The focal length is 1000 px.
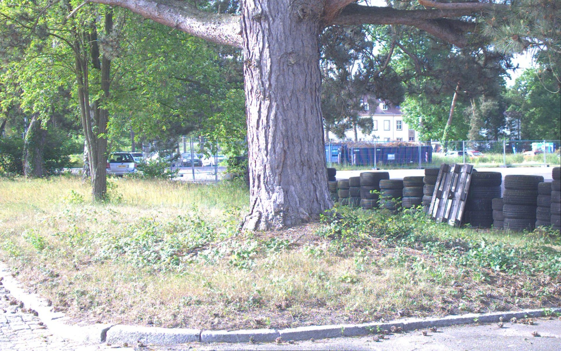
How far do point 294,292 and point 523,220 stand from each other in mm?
9283

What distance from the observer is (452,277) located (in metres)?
9.33

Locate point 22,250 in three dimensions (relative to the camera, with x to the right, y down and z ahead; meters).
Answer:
(-3.64, 1.11, 14.25)

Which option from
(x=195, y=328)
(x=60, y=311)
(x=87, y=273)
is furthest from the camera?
(x=87, y=273)

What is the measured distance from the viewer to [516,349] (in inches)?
289

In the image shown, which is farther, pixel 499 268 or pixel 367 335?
pixel 499 268

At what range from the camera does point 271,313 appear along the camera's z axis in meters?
8.25

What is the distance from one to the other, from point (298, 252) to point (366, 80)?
8.31 m

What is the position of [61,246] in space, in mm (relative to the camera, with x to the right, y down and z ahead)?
(-3003, 1023, 13865)

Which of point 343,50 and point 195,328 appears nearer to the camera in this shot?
point 195,328

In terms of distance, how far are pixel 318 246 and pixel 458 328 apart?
286 cm

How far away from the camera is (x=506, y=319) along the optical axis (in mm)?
8433

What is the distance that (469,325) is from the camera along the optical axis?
27.1 ft

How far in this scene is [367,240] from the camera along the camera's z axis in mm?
10880

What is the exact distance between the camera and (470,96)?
18283mm

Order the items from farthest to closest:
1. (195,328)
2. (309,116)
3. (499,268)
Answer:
(309,116) > (499,268) > (195,328)

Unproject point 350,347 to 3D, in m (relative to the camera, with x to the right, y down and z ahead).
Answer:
(0.53, 1.30, 7.47)

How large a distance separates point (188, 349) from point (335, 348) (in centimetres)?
111

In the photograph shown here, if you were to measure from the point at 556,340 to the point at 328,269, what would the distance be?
8.23 ft

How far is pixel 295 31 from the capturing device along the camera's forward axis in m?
11.6

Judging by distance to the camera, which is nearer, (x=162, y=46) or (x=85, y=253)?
(x=85, y=253)

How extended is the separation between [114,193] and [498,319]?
50.0 feet

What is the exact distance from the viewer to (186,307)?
835 cm
